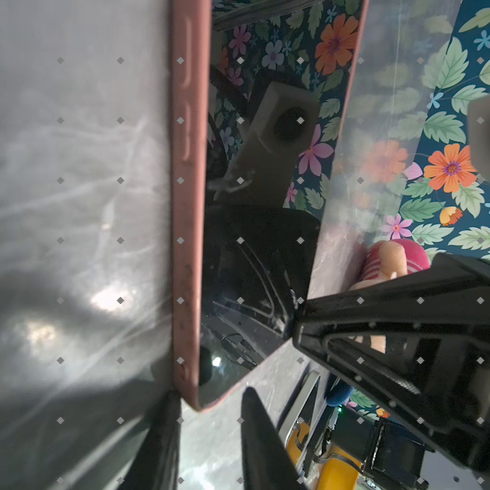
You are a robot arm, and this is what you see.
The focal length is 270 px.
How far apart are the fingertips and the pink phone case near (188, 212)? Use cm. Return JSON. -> {"estimate_cm": 6.5}
